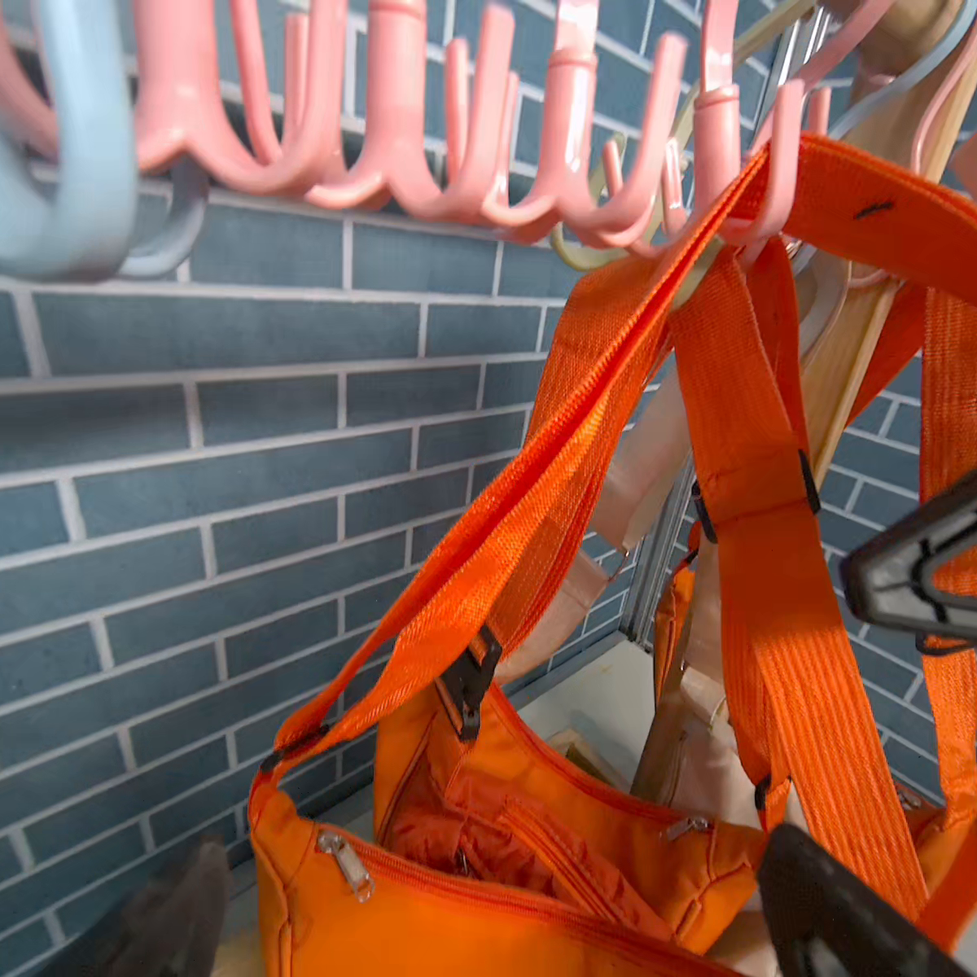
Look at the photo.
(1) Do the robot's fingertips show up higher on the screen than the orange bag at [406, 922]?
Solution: Yes.
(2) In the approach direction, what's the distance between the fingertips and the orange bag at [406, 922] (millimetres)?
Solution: Approximately 90 millimetres.
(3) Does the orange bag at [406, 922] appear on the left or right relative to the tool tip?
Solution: Left.
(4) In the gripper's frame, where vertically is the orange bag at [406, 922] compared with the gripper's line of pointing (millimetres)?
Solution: 187 millimetres down.
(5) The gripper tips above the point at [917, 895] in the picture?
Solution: Yes.
